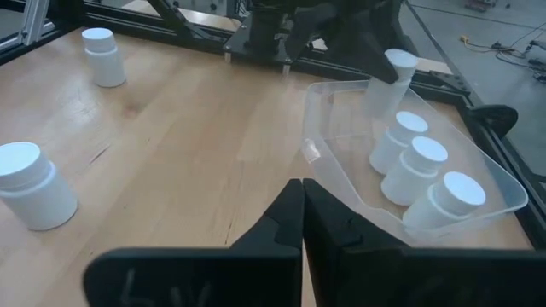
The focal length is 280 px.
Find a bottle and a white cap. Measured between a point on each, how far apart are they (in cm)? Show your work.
Bottle: at (105, 60), depth ≈ 36.4 cm
White cap: at (99, 41), depth ≈ 34.9 cm
Difference in the image plane ≈ 1.9 cm
Depth difference = 36.4 − 34.9 = 1.5 cm
Distance = √(difference in the image plane² + depth difference²) = √(1.9² + 1.5²) = 2.4 cm
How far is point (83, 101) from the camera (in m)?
0.360
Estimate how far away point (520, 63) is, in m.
3.029
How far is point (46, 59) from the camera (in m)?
0.418
